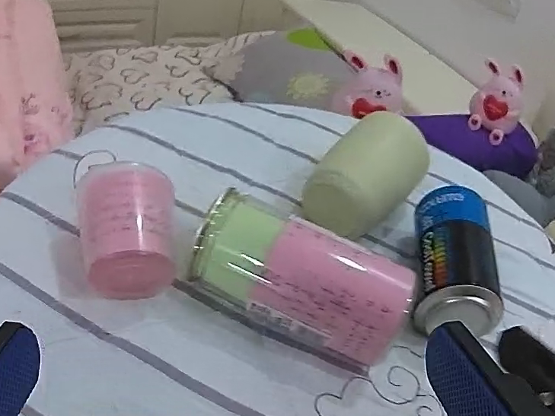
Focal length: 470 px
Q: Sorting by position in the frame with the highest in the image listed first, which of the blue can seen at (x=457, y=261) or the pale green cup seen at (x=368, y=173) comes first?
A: The pale green cup
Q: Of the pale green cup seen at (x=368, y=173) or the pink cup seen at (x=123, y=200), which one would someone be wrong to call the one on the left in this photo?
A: The pale green cup
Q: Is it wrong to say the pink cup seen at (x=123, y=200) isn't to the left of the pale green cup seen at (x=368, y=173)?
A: Yes
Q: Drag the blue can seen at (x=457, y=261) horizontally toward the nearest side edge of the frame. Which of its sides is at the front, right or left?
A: Right
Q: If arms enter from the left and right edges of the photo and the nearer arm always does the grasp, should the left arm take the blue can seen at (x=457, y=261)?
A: No
